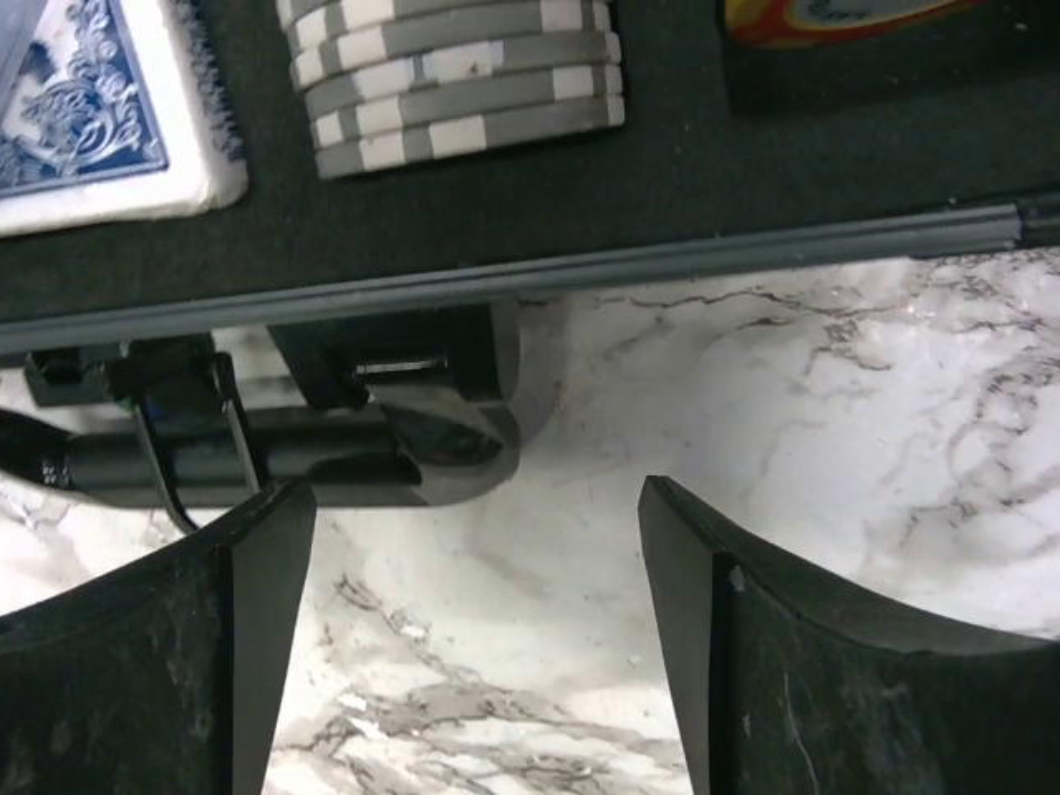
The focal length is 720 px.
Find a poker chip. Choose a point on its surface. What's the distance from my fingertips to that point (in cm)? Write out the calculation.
Where the fingertips would meet: at (478, 493), depth: about 14.9 cm
Poker chip: at (487, 131), depth: about 7.5 cm
Ahead = object depth - fingertip depth = 7.5 - 14.9 = -7.4 cm
Right of the fingertips: about 0.4 cm
Down from the fingertips: about -4.7 cm
Straight-line distance = sqrt(ahead^2 + right^2 + down^2) = sqrt((-7.4)^2 + 0.4^2 + (-4.7)^2) = 8.8 cm
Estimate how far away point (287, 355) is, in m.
0.113
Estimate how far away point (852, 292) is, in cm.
13.5
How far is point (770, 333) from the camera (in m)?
0.142
